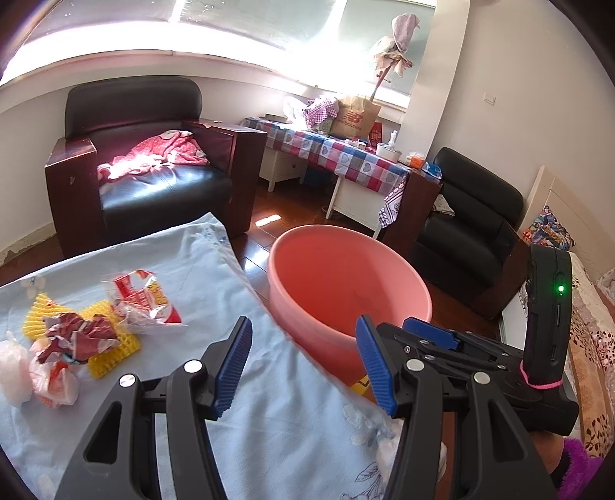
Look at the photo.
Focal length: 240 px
Q: Is the black sofa located at (x=477, y=227) at less than 100 inches from the camera? (Y/N)
A: Y.
Q: How distant is point (x=376, y=187) from the light blue cloth located at (x=215, y=277)?
A: 49.3 inches.
Q: From where this photo was taken, how far away is the black armchair located at (x=153, y=184)?
A: 28.1 inches.
Q: Looking at this photo, what's the depth of the red-and-white wrapper located at (x=143, y=298)?
A: 7.5 inches.
Q: Based on this photo, what's the distance between the red-and-white wrapper located at (x=143, y=298) and point (x=456, y=101)?
A: 86.1 inches.
Q: Depth of the light blue cloth located at (x=215, y=277) from the viewer?
A: 10.9 inches.
Q: How far does the camera sit from point (x=242, y=252)?
A: 43.8 inches.
